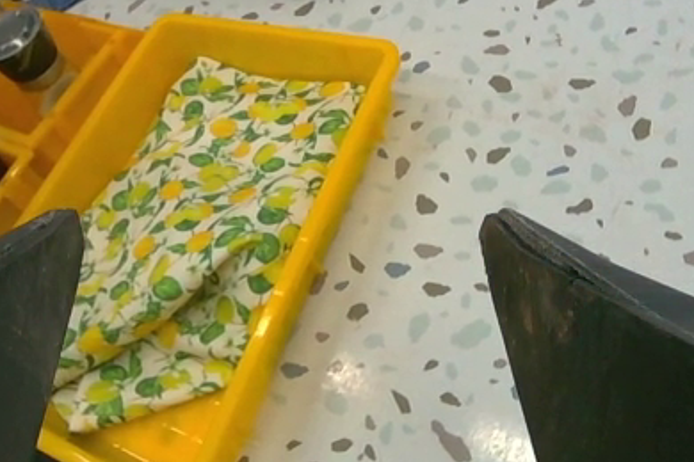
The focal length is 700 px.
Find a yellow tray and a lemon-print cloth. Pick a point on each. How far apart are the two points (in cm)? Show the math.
Yellow tray: at (169, 461), depth ≈ 47.2 cm
Lemon-print cloth: at (193, 230), depth ≈ 51.4 cm
Difference across the image ≈ 15.2 cm
Depth difference = 51.4 − 47.2 = 4.2 cm
Distance = √(difference across the image² + depth difference²) = √(15.2² + 4.2²) = 15.8 cm
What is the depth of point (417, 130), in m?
0.578
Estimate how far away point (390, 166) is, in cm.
56.4
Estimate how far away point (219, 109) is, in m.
0.627
